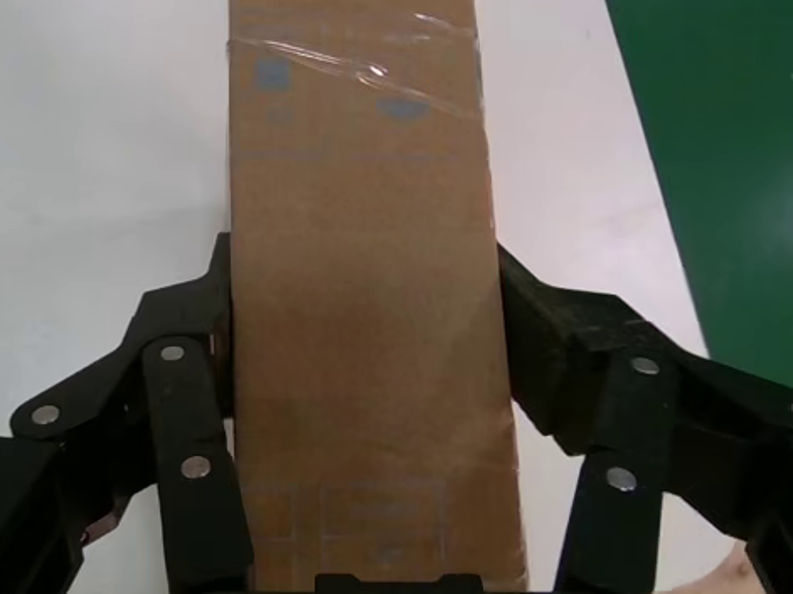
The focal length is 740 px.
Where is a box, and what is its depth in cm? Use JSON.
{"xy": [374, 438], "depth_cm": 13.1}
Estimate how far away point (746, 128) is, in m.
0.35
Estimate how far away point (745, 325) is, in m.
0.33
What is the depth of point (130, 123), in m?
0.31
